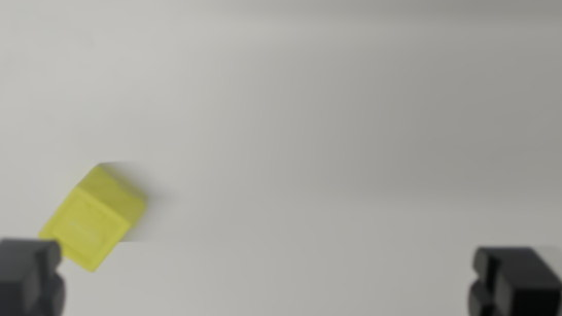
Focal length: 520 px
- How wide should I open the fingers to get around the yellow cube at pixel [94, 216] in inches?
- 2.2 inches
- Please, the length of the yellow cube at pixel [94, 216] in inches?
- 3.3 inches
